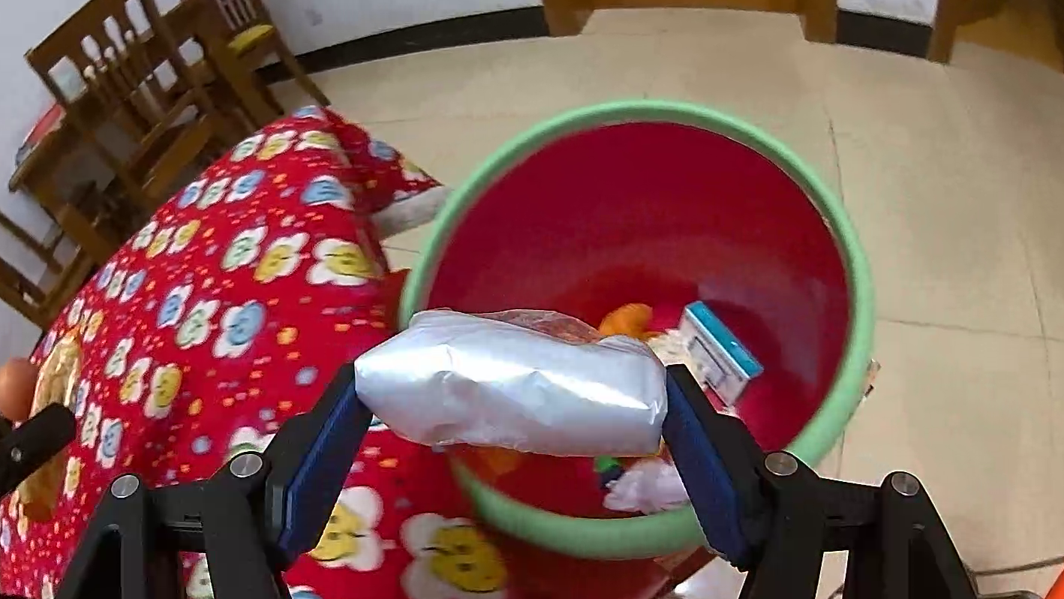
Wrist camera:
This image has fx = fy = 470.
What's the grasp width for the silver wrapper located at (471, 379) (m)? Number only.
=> 0.028
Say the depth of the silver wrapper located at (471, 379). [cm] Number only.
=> 9.6
